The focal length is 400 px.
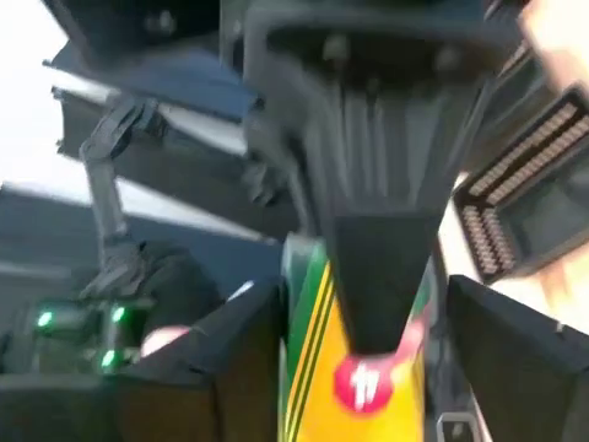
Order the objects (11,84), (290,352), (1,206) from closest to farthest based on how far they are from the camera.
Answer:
(290,352), (1,206), (11,84)

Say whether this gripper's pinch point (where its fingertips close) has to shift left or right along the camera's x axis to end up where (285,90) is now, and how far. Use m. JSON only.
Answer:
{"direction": "left", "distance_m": 0.023}

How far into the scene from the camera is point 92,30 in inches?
4.63

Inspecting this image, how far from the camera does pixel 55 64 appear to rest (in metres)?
2.34

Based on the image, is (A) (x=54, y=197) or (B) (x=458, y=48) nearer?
(B) (x=458, y=48)

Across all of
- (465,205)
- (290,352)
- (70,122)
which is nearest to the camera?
(290,352)

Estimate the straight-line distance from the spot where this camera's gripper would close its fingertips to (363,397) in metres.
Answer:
0.03

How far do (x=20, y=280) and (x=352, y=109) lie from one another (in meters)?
1.76

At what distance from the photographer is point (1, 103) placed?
7.945 feet

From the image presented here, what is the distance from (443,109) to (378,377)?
67 millimetres

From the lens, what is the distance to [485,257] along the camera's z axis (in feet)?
1.19

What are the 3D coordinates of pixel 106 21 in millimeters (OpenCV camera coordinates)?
(-53, -57, 118)

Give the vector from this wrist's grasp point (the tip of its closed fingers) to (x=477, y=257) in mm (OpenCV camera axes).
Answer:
(152, 16, 252)

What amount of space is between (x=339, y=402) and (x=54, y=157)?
306.4 cm

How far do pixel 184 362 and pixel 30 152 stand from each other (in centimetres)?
304.7

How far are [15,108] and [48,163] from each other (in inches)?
14.27

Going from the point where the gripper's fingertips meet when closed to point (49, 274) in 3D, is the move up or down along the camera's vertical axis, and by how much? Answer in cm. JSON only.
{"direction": "down", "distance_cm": 18.2}

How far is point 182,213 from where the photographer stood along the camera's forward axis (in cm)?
297.8

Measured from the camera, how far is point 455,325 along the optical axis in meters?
0.09

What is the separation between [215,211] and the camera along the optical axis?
304.1 cm

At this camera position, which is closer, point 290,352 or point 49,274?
point 290,352

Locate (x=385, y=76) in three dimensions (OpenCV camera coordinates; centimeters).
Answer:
(2.0, -3.2, 8.5)

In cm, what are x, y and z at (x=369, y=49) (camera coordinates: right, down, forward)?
(1.5, -3.5, 7.9)

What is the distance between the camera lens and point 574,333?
66mm

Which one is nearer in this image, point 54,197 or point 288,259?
point 288,259

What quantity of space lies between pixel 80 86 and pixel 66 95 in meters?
0.10

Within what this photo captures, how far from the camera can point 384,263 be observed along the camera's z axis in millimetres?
92
